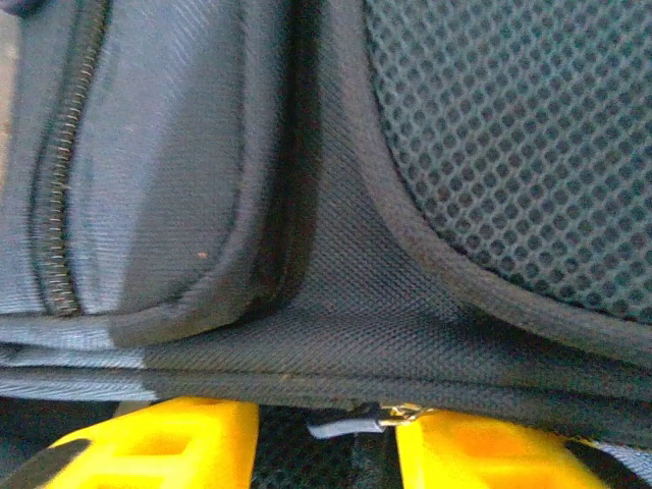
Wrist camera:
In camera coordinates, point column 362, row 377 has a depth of 0.075 m.
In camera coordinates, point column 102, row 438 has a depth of 0.065 m.
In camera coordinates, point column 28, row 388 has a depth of 0.083 m.
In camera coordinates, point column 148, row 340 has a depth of 0.074 m.
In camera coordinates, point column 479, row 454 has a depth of 0.061 m.
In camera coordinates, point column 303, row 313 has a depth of 0.081 m.
